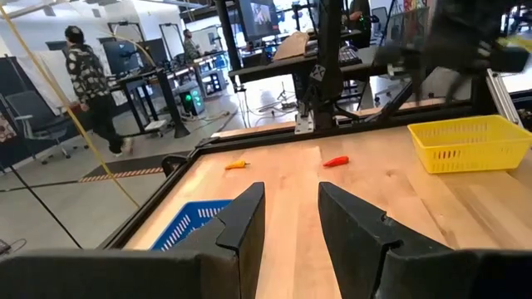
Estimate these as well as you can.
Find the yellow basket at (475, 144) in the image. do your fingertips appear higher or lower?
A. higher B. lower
B.
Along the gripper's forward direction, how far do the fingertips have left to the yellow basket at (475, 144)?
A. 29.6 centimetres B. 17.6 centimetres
A.
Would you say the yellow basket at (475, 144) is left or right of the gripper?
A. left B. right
B.
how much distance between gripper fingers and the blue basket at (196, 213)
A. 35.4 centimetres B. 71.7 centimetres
A.
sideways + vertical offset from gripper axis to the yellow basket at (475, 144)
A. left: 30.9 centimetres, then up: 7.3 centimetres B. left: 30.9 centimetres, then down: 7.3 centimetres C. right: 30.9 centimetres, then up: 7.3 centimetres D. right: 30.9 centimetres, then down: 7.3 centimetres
D.
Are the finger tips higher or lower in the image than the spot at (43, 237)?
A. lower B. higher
B.
